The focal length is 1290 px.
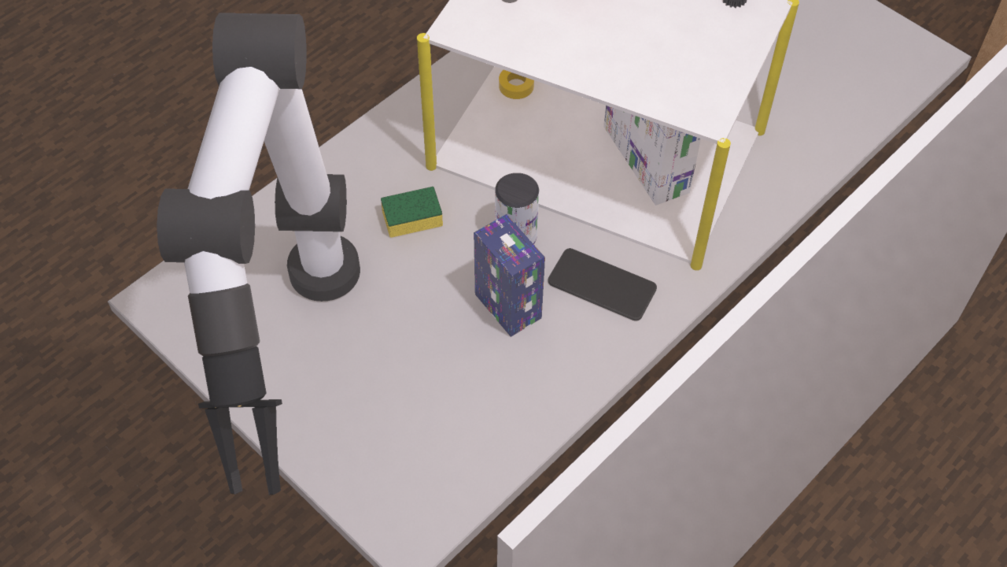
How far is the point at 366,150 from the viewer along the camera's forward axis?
2116mm

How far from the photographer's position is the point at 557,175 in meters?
2.08

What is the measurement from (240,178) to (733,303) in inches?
60.77

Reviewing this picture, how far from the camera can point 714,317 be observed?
2717 millimetres

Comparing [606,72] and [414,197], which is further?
[414,197]

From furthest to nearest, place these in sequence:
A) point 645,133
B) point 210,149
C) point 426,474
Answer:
point 645,133
point 426,474
point 210,149

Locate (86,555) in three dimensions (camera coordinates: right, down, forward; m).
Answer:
(-0.781, 0.509, 2.412)

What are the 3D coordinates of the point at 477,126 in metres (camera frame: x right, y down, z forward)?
(-0.044, -0.261, 2.137)

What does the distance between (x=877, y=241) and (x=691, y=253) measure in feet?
1.39

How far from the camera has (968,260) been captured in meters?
2.31

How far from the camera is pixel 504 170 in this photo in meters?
2.08

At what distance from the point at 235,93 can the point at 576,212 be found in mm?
755

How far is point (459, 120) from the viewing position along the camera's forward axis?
2.15m

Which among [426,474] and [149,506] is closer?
[426,474]

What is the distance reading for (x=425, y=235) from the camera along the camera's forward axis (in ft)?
6.63

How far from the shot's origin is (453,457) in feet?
5.92

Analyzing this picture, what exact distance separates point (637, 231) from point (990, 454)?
39.66 inches

